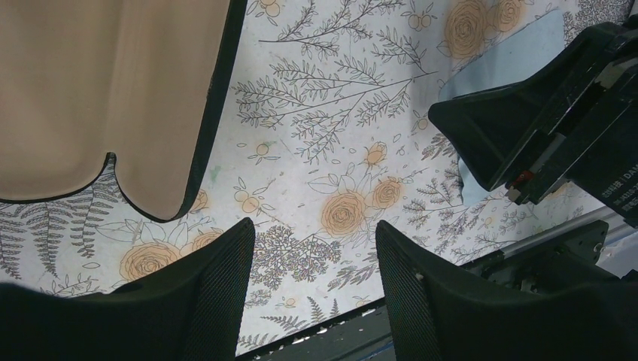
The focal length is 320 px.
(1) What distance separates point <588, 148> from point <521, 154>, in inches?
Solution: About 1.3 in, straight-line.
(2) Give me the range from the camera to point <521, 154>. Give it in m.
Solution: Depth: 0.182 m.
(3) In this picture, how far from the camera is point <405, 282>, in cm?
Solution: 10.0 cm.
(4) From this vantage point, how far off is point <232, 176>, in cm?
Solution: 22.2 cm from the camera.
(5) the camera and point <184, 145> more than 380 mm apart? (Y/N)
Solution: N
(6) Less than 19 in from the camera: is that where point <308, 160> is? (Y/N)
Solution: Y
